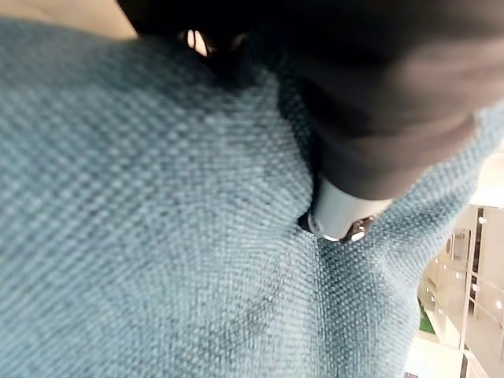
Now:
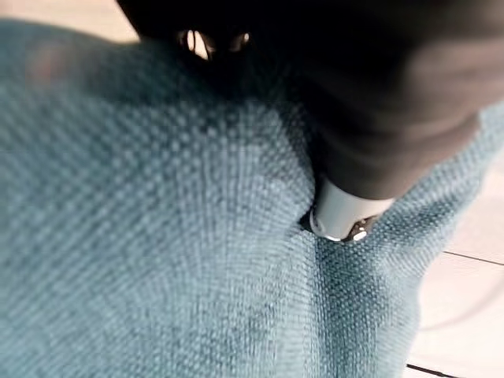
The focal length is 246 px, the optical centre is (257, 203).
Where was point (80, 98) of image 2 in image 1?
moved
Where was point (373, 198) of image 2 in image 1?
on the gripper
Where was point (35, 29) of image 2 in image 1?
on the gripper
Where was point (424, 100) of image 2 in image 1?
on the gripper
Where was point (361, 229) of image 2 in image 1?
on the gripper
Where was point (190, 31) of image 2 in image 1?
on the gripper
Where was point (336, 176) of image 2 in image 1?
on the gripper
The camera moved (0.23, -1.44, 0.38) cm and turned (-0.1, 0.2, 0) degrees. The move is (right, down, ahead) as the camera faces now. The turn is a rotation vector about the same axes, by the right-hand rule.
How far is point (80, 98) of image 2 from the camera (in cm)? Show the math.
Same point in image 1: it moved, so can't triangulate
Estimated depth ≈ 4.8 cm
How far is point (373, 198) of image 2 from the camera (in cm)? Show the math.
Same point in image 1: it moves with the camera, so can't triangulate
Estimated depth ≈ 7.0 cm
